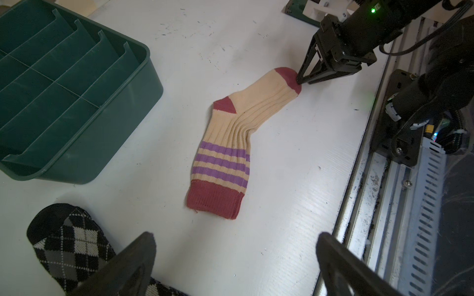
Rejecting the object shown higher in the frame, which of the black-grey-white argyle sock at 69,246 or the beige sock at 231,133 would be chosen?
The black-grey-white argyle sock.
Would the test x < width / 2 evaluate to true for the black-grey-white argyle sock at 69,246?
Yes.
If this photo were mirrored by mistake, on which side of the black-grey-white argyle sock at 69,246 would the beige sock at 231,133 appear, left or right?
Left.
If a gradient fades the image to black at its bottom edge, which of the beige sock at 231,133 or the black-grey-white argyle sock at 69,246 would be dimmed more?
The black-grey-white argyle sock.
